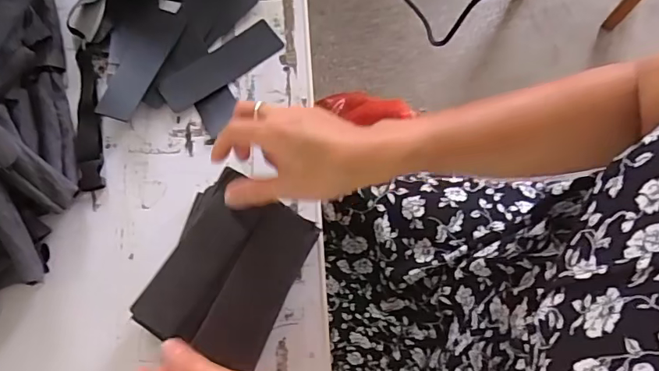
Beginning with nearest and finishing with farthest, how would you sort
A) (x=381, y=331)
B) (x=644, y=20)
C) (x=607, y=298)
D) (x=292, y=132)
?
(x=607, y=298), (x=292, y=132), (x=381, y=331), (x=644, y=20)

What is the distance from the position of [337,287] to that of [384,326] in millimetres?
93

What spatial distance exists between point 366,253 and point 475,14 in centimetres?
115.2

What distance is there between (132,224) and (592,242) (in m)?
0.407

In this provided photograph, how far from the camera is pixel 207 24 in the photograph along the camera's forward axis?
22.23 inches

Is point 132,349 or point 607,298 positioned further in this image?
point 132,349

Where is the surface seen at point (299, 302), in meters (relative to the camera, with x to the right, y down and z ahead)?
(-0.031, 0.117, 0.472)

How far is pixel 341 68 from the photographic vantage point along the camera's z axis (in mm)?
1457

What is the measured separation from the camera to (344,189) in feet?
1.265

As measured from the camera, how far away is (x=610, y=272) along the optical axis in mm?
278

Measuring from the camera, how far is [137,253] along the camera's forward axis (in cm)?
48.0

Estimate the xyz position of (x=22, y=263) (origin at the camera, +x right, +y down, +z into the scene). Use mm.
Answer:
(-303, 76, 435)

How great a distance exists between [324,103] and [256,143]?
3.086 ft

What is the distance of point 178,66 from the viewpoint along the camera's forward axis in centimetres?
54.7

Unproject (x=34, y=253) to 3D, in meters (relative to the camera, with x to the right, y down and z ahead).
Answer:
(-0.296, 0.068, 0.446)

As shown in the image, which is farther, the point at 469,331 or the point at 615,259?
the point at 469,331

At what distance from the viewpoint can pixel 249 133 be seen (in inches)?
15.39

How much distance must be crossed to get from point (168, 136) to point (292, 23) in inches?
7.87

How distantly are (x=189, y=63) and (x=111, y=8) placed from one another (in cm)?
12.7

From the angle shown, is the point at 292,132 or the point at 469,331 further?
the point at 469,331

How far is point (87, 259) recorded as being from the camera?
473 mm

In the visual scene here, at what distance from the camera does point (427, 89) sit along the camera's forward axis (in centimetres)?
145.7

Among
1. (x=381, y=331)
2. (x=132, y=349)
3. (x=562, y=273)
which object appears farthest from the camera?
(x=381, y=331)
